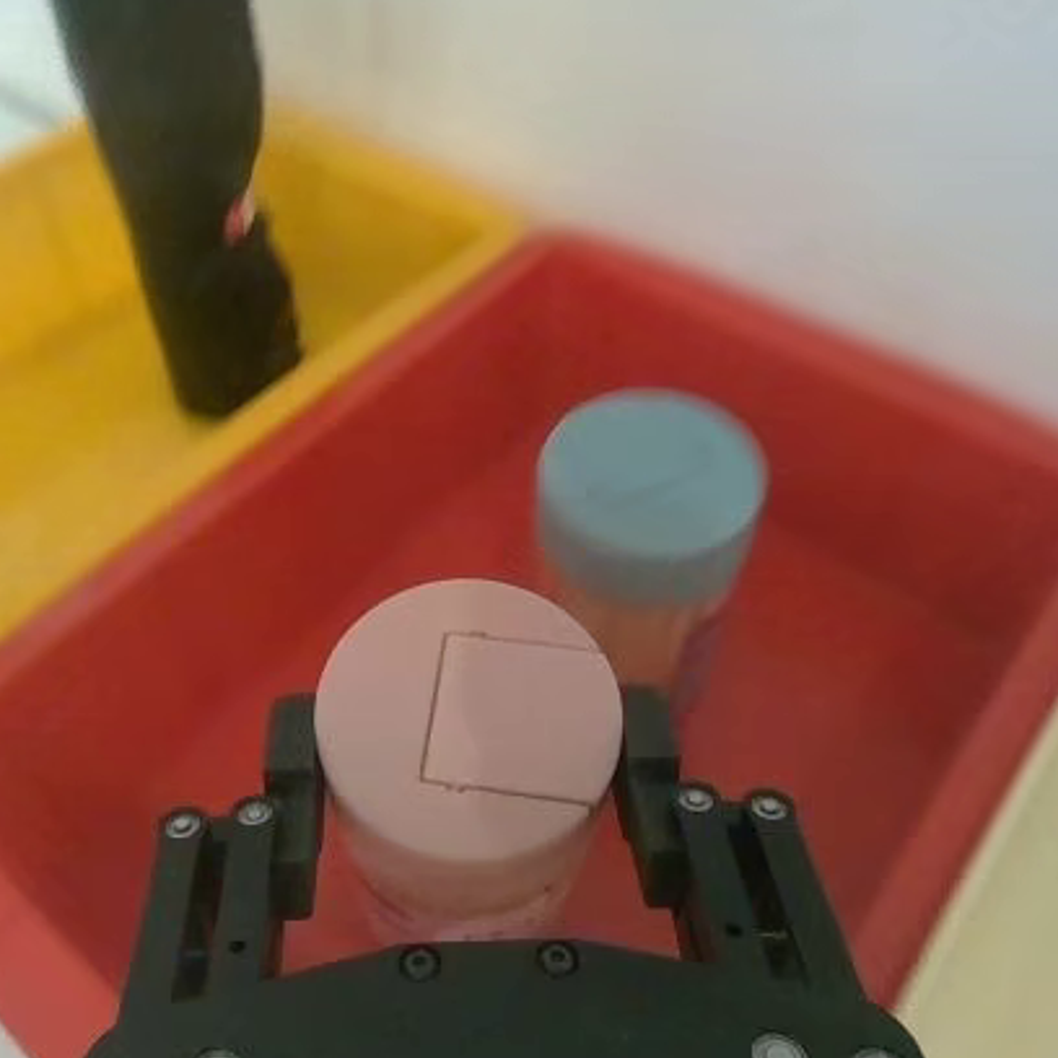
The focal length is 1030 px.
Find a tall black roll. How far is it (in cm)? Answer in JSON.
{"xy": [180, 146], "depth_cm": 27.7}
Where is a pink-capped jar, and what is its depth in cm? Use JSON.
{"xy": [462, 719], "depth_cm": 15.7}
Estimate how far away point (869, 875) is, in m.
0.233
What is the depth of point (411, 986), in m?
0.107
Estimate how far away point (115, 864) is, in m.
0.248
